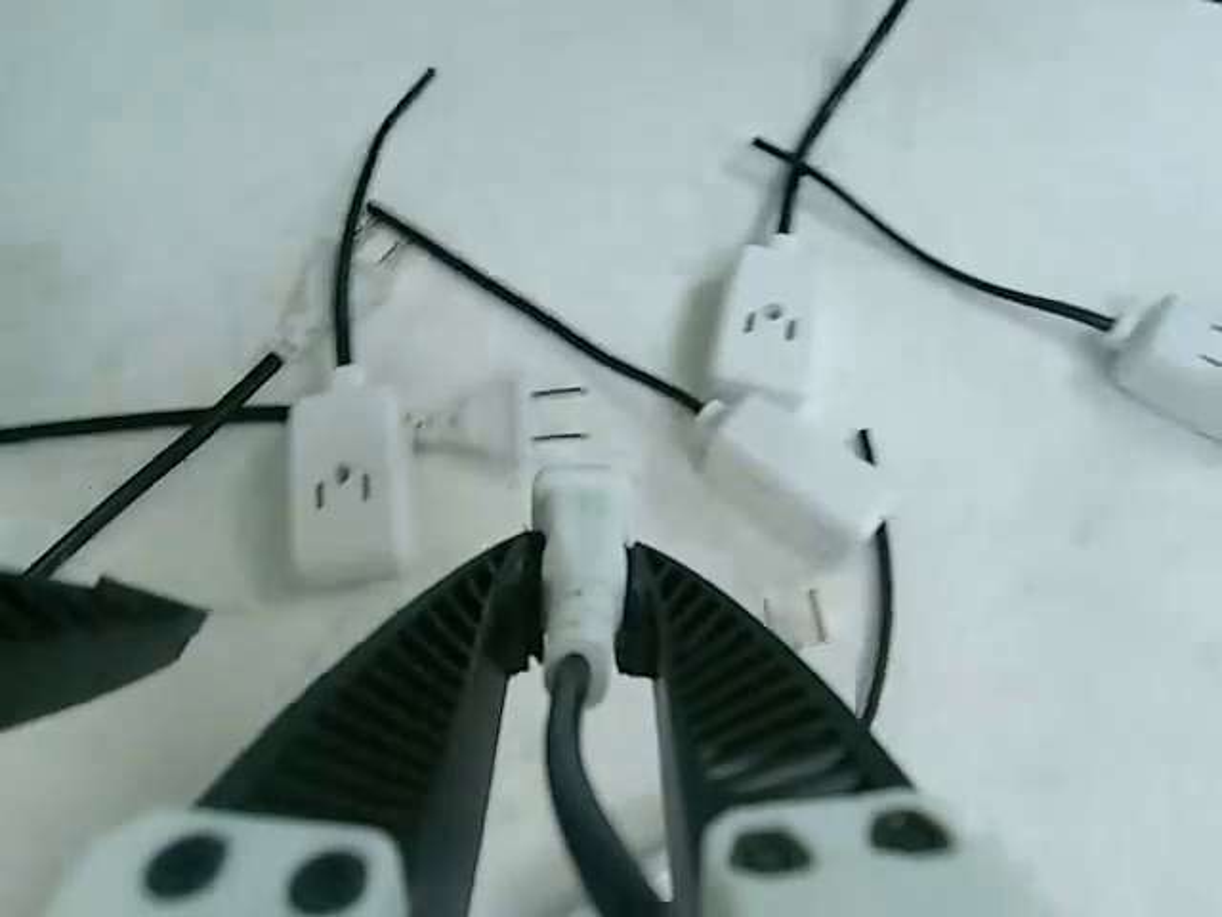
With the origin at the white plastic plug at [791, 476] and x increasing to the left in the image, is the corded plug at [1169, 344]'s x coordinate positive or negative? negative
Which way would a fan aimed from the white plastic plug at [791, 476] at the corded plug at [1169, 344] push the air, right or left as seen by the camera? right
